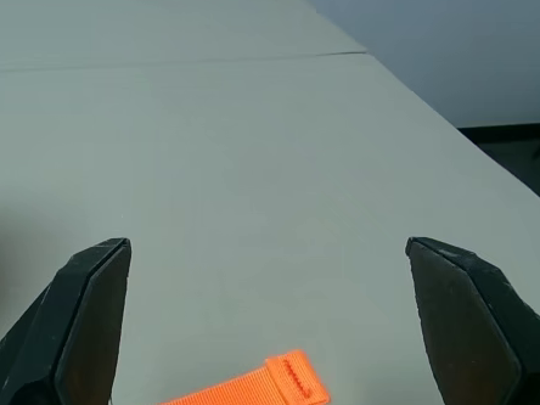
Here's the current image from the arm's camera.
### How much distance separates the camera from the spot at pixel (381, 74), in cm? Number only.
50.0

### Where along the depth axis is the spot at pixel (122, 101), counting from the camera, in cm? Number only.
40.4

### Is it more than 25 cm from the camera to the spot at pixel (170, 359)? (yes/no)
no

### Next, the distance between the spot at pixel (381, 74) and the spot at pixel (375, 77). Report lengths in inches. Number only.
0.5

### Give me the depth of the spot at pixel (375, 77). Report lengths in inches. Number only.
19.4

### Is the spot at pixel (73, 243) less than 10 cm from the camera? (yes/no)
no

